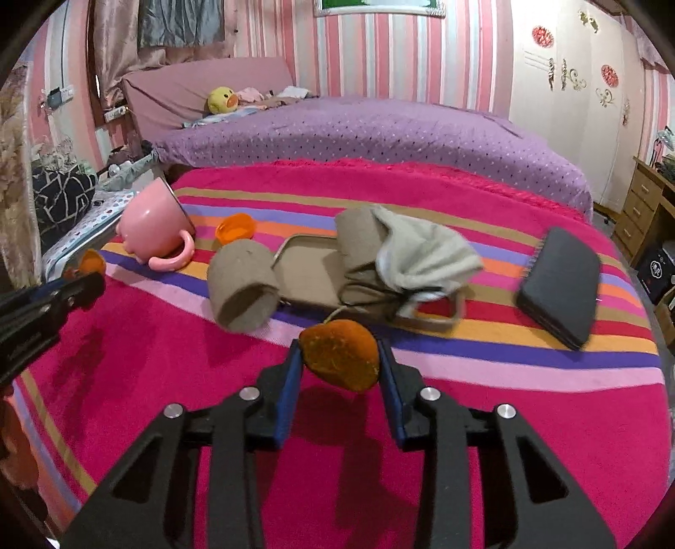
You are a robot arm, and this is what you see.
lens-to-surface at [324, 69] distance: 2163 mm.
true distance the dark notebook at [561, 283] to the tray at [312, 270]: 219 mm.
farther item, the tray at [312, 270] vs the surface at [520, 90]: The surface at [520, 90].
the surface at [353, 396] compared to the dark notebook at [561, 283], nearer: The surface at [353, 396].
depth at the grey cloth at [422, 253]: 169 mm.
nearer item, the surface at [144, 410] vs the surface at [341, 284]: The surface at [144, 410].
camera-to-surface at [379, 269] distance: 164 mm.
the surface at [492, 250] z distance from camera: 215 mm.
